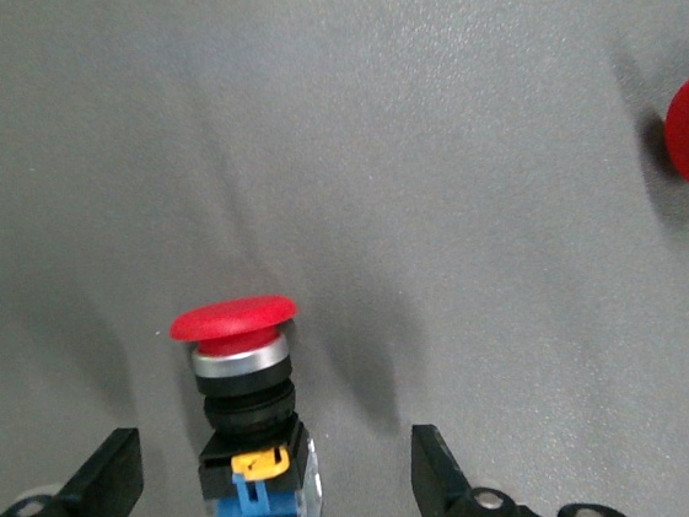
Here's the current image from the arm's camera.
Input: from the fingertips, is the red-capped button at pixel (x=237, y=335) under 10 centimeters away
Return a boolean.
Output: True
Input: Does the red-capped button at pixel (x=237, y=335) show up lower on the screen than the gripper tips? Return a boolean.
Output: False
